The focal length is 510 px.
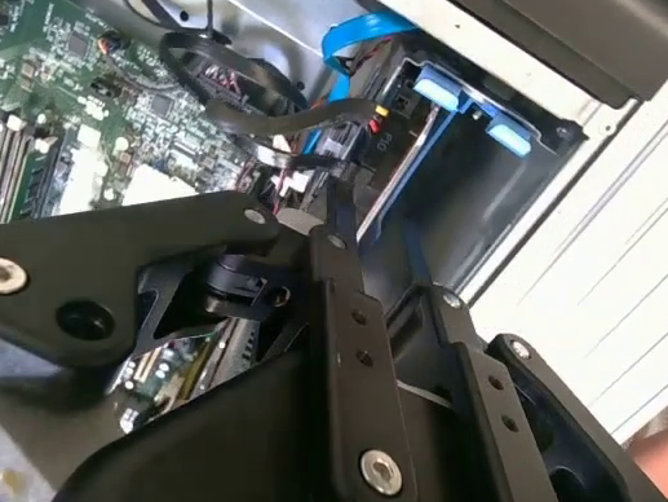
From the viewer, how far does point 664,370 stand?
1.353ft

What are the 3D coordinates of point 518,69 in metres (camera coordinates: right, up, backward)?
(0.059, 0.058, -0.161)

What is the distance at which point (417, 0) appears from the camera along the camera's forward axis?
15.4 cm

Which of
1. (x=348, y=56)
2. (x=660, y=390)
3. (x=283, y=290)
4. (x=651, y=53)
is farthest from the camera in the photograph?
(x=660, y=390)

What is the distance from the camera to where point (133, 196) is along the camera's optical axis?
14.01 inches

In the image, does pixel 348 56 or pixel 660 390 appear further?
pixel 660 390

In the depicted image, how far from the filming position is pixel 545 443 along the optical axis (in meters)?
0.10

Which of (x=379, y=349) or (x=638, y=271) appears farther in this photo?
(x=638, y=271)

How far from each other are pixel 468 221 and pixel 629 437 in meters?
0.34

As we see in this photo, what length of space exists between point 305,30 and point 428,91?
3.07 inches

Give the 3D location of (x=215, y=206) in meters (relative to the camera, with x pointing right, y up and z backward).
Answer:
(-0.025, 0.009, -0.107)

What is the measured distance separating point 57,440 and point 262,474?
0.03m

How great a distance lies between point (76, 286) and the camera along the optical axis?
0.07m

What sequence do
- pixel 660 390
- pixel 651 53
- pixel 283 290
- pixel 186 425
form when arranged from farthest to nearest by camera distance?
1. pixel 660 390
2. pixel 651 53
3. pixel 283 290
4. pixel 186 425

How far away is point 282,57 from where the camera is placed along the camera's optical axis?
0.32m

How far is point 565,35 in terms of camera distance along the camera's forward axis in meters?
0.15

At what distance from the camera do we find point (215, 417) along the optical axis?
71 millimetres

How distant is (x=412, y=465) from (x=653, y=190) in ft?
1.16

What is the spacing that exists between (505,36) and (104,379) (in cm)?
14.9

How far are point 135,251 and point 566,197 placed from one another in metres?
0.16

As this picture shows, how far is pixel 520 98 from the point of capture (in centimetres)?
17.8

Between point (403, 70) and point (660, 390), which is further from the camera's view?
point (660, 390)

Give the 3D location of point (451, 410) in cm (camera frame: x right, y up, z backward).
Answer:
(2.1, -2.8, -9.0)
